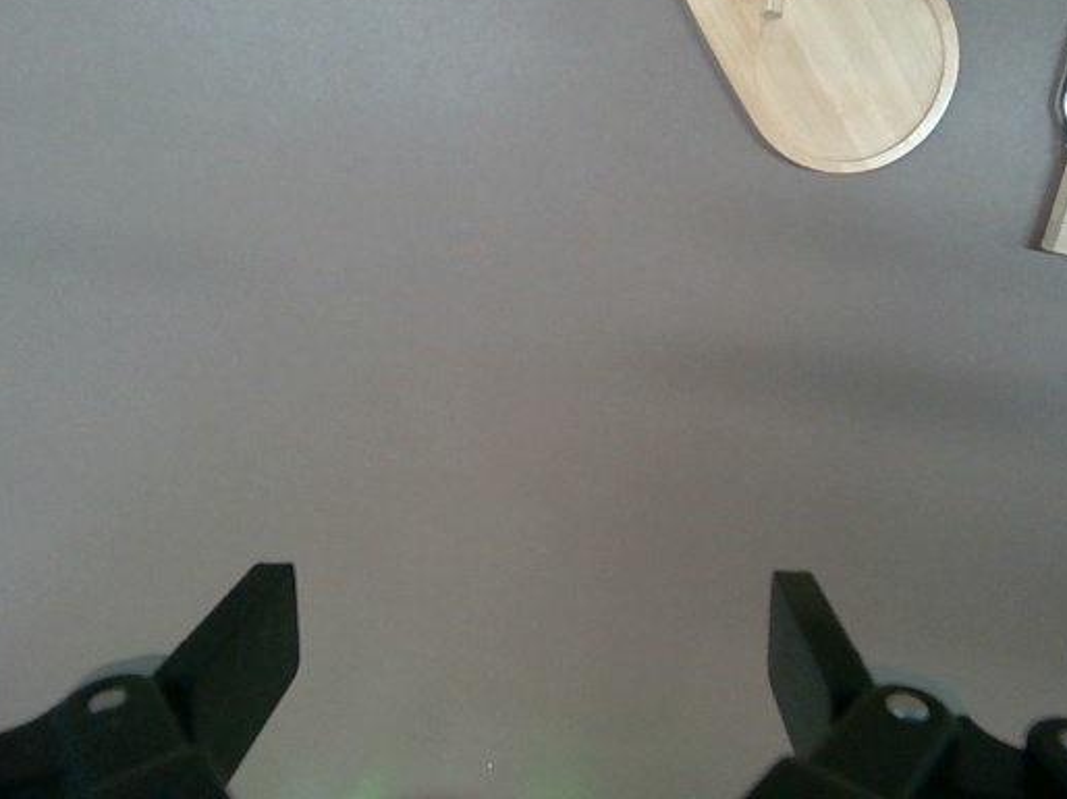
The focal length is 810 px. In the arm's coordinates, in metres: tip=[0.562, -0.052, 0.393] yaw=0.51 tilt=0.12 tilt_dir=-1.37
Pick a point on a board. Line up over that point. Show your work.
Board: at (843, 81)
Spot straight below the gripper: (592, 280)
Gap right in the picture ≈ 0.165 m
Gap up in the picture ≈ 0.130 m
Picture right, in the arm's axes = (cos(yaw), sin(yaw)) = (cos(0.51), sin(0.51)) = (0.873, 0.488)
Picture up, in the arm's axes = (-sin(yaw), cos(yaw)) = (-0.488, 0.873)
Move = gap right × picture right + gap up × picture up = 0.165 × (0.873, 0.488) + 0.130 × (-0.488, 0.873) = (0.081, 0.194) m
New position = tip + move = (0.562, -0.052) + (0.081, 0.194) = (0.643, 0.142) m
Length of the move = √(0.081² + 0.194²) = 0.210 m
Lined up before moving (within 0.02 m)? 0.210 ≥ 0.02, so no
